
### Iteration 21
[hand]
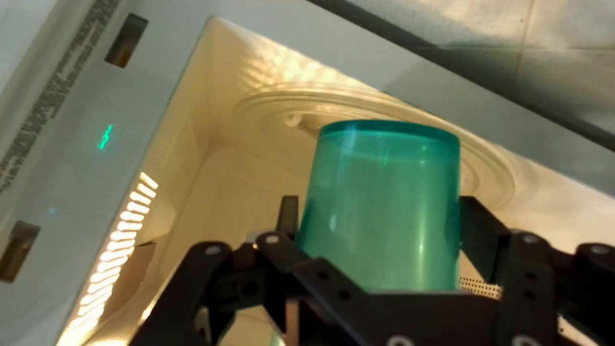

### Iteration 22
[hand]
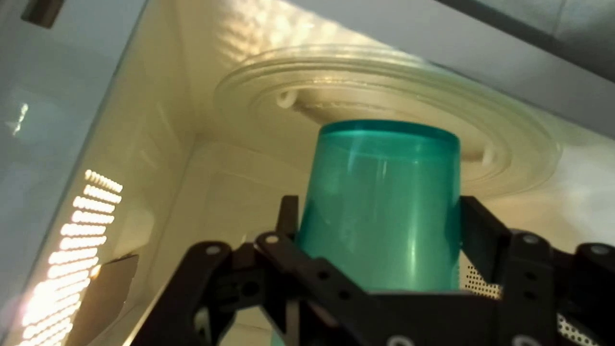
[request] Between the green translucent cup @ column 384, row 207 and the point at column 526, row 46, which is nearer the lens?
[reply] The green translucent cup @ column 384, row 207.
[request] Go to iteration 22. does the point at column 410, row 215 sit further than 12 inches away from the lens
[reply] No.
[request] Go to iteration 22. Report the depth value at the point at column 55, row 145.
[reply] 4.5 inches.
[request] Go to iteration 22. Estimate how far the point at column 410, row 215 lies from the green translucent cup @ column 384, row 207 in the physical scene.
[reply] 0.4 inches.
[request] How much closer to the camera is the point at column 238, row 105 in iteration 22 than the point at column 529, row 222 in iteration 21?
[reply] 2.4 inches.
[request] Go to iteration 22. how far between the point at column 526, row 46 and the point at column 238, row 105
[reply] 7.1 inches.
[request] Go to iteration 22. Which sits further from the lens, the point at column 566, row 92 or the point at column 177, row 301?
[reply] The point at column 566, row 92.
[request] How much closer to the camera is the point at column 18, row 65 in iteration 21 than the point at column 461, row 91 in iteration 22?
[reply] 1.7 inches.
